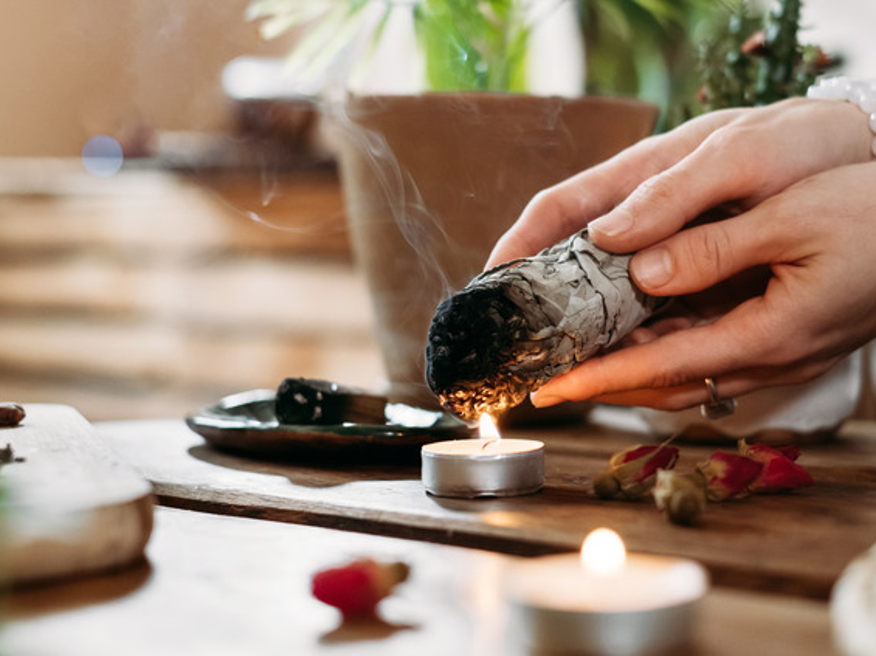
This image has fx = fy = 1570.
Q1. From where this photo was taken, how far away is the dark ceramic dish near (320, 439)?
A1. 0.535 meters

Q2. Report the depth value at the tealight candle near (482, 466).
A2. 0.485 meters

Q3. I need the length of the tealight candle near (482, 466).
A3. 0.038 meters

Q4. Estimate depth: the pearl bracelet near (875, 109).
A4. 0.576 meters

